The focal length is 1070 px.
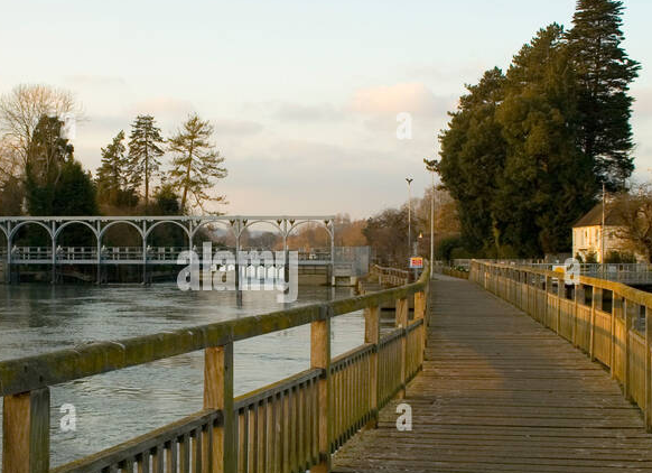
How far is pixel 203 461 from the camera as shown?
4842 millimetres

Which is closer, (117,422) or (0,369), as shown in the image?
(0,369)

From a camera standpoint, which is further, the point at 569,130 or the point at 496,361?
the point at 569,130

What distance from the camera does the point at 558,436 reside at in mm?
9029

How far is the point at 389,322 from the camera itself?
47.5m

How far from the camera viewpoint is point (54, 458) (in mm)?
14127

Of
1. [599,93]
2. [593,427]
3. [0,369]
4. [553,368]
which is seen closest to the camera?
[0,369]

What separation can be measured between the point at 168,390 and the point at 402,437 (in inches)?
566

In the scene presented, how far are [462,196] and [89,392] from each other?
53.8 m

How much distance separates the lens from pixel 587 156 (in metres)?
72.6

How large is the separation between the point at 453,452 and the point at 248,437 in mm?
3181

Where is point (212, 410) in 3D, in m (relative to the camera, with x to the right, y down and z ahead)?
(-0.53, 0.81, 4.90)

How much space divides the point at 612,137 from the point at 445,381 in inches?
2577

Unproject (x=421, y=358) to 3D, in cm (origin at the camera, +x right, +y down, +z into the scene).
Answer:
(126, 162, 1424)

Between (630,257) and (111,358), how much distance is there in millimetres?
66788

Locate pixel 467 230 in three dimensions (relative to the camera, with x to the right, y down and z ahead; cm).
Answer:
(983, -35, 7606)

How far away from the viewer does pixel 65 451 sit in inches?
583

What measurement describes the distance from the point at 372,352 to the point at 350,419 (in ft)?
3.46

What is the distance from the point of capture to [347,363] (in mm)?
7935

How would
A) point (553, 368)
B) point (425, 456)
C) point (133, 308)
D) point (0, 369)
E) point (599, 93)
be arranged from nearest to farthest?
point (0, 369), point (425, 456), point (553, 368), point (133, 308), point (599, 93)

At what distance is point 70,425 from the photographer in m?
17.3

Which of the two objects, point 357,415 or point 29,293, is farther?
point 29,293

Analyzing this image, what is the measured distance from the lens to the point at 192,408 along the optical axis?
1968 cm
